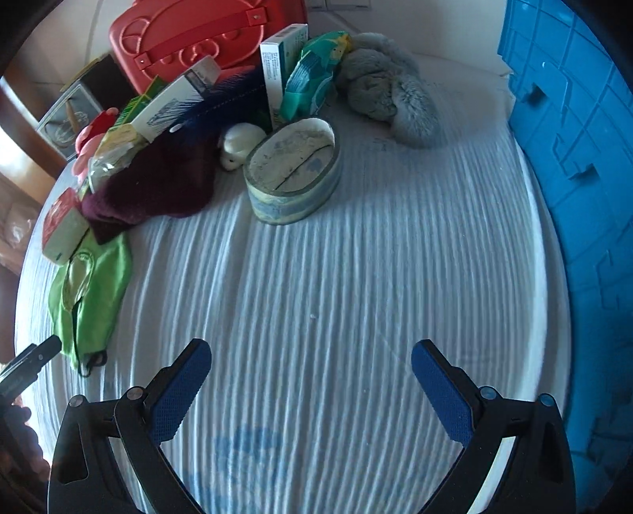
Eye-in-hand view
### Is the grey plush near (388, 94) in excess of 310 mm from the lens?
no

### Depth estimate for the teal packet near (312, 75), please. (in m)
0.160 m

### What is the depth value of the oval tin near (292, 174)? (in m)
0.228 m

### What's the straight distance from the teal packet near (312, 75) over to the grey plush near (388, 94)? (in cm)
8.9 cm

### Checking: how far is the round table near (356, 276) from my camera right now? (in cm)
19.1 cm

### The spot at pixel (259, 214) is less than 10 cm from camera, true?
no

